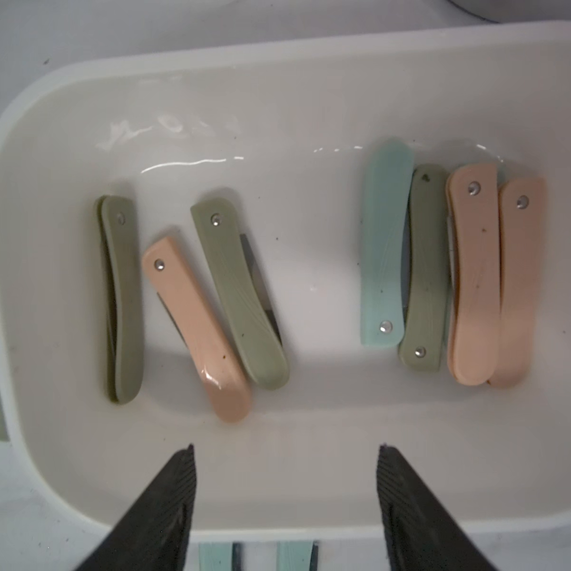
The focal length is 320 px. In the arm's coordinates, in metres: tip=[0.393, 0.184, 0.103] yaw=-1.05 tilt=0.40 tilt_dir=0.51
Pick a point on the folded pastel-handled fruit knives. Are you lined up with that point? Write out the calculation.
Folded pastel-handled fruit knives: at (195, 326)
Spot straight below the gripper: (286, 377)
Offset right in the image ≈ -0.047 m
Offset up in the image ≈ 0.026 m
Image right, in the arm's axes = (cos(yaw), sin(yaw)) = (cos(-1.05), sin(-1.05)) = (0.498, -0.867)
Image up, in the arm's axes = (-sin(yaw), cos(yaw)) = (0.867, 0.498)
Move = offset right · image right + offset up · image up = -0.047 · (0.498, -0.867) + 0.026 · (0.867, 0.498) = (-0.001, 0.054) m
New position = tip + move = (0.393, 0.184) + (-0.001, 0.054) = (0.392, 0.238) m
Distance to move = √((-0.001)² + 0.054²) = 0.054 m
Lined up (within 0.02 m)? 0.054 ≥ 0.02, so no
